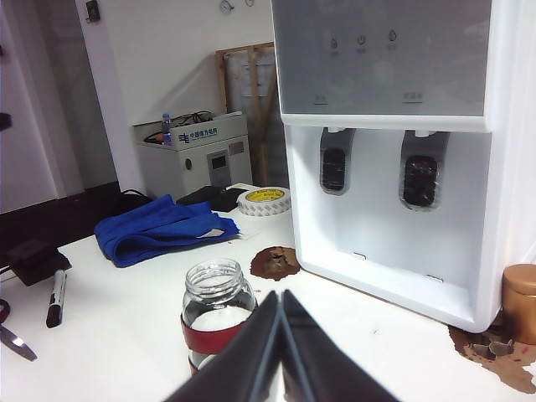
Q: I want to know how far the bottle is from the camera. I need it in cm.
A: 28.2 centimeters
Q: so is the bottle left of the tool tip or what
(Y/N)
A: Y
